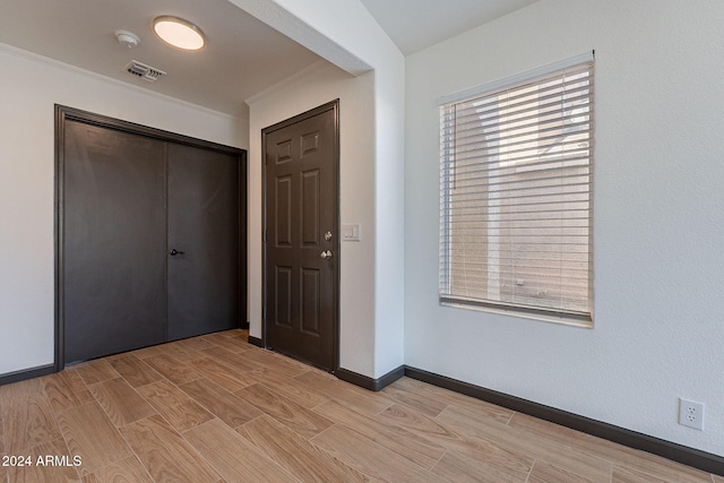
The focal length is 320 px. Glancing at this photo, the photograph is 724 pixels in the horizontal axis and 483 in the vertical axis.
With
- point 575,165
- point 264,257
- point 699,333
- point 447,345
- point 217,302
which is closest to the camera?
point 699,333

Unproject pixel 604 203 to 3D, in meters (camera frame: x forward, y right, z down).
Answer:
(1.69, 1.28, -0.20)

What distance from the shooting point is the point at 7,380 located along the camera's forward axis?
7.56 ft

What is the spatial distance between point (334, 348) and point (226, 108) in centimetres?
277

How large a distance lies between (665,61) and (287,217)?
2582mm

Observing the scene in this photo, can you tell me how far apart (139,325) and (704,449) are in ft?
13.2

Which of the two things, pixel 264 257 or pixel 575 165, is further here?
pixel 264 257

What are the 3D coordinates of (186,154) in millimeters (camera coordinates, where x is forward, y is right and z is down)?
(3363, -1847, -915)

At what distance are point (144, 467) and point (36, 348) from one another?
5.93 ft

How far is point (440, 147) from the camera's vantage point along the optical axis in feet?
7.49

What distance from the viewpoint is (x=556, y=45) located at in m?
1.82

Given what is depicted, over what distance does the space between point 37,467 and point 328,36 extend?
2.59 metres

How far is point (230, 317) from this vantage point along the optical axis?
3.75m

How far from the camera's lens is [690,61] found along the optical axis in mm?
1490

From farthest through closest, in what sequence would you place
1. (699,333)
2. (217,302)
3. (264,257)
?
(217,302) > (264,257) > (699,333)

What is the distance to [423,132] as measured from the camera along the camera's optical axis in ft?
7.75

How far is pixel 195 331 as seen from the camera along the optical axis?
3455mm

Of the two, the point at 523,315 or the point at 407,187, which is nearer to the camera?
the point at 523,315

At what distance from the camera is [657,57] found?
1.56m

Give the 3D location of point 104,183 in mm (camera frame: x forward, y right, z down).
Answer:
(2844, -2285, -512)

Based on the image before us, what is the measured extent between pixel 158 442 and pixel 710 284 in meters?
2.76

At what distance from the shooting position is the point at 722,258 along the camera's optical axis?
1428mm

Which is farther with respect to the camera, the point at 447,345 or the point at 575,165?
the point at 447,345
